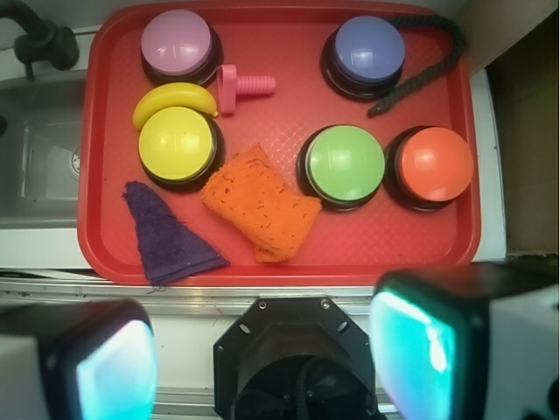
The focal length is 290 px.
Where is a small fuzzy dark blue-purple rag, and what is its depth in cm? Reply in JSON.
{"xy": [167, 235], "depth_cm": 27.5}
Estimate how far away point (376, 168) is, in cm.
26.8
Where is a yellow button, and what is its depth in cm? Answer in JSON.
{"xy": [177, 144], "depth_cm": 26.3}
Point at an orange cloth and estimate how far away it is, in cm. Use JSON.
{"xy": [261, 202], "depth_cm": 26.3}
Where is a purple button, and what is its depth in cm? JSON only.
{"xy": [367, 50], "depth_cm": 27.9}
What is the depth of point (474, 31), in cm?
28.8
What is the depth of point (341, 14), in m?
0.305
